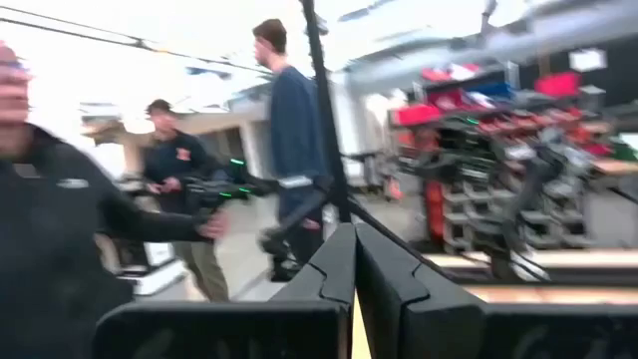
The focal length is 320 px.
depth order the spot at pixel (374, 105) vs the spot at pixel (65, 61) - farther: the spot at pixel (374, 105)
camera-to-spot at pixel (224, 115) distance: 16.1 feet
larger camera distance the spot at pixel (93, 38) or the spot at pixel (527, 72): the spot at pixel (527, 72)
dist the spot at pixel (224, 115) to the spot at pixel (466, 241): 12.8 feet
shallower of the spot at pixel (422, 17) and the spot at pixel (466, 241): the spot at pixel (466, 241)
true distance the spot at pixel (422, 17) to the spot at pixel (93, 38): 13.5 feet
